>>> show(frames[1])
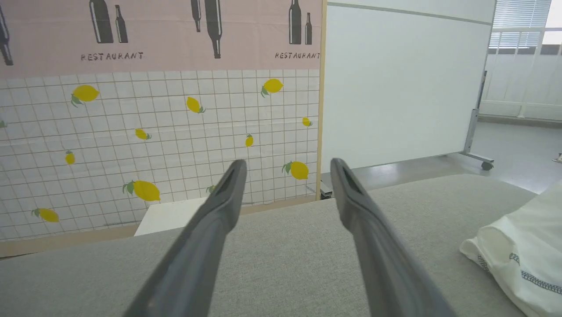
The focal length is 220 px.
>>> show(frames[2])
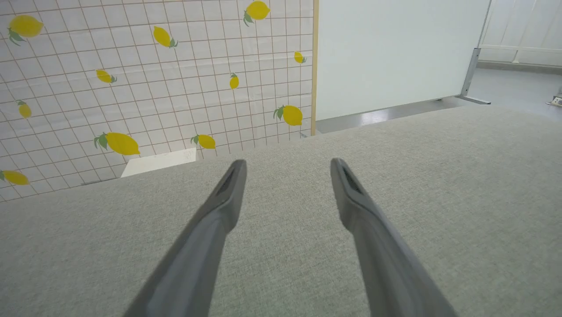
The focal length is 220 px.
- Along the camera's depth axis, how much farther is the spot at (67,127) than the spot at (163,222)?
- 44.3 cm
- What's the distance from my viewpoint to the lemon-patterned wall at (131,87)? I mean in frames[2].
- 64.7 cm
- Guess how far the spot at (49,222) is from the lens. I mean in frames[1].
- 74.9 cm
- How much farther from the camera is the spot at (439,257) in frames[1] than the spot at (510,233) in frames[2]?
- 11.0 cm
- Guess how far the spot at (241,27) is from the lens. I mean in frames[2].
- 66.9 cm
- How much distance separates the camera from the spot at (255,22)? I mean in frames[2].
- 67.5 cm
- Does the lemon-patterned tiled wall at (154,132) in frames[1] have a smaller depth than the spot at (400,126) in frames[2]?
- nope
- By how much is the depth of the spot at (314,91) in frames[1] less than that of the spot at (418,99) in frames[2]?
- 45.1 cm
